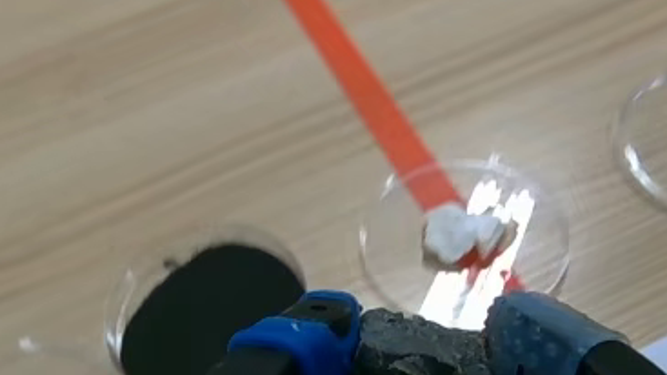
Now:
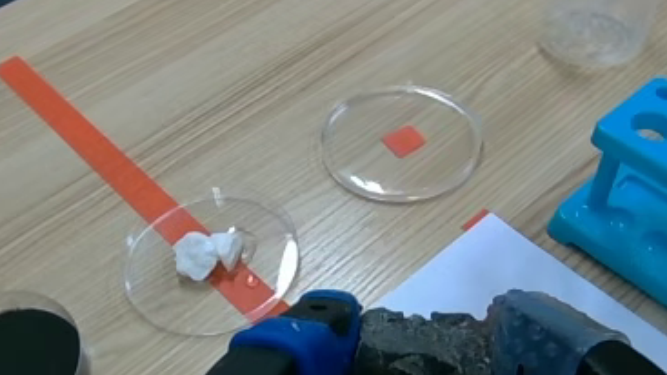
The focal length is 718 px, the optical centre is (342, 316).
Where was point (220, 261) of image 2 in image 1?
[477, 246]
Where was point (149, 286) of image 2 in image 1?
[388, 253]
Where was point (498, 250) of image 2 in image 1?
out of view
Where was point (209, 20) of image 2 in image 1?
out of view
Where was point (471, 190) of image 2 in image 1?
out of view
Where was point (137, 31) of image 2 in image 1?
out of view
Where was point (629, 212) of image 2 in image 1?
out of view
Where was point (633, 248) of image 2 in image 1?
out of view
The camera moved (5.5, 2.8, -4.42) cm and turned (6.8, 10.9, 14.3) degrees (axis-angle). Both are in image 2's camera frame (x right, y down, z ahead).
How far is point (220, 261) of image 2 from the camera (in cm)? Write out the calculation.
Match in image 1: (477, 246)
Lens distortion: small
Without the rotation = (477, 246) rotated by (-6.8, -10.9, -14.3) degrees = (329, 318)
Shift in x = 329 - 220 = 109 px
Pixels from centre = 329 - 342 = -13 px
Depth = (focal length * move right - pixels from centre * move ahead) / shift = (718 * 5.5 - (-13) * (-4.42)) / 109 = (3949 - 57.46) / 109 = 3891.54 / 109 = 35.7 cm
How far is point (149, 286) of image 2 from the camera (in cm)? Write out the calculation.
Match in image 1: (388, 253)
Lens distortion: small
Without the rotation = (388, 253) rotated by (-6.8, -10.9, -14.3) degrees = (246, 345)
Shift in x = 246 - 149 = 97 px
Pixels from centre = 246 - 342 = -96 px
Depth = (focal length * move right - pixels from centre * move ahead) / shift = (718 * 5.5 - (-96) * (-4.42)) / 97 = (3949 - 424.32) / 97 = 3524.68 / 97 = 36.3 cm
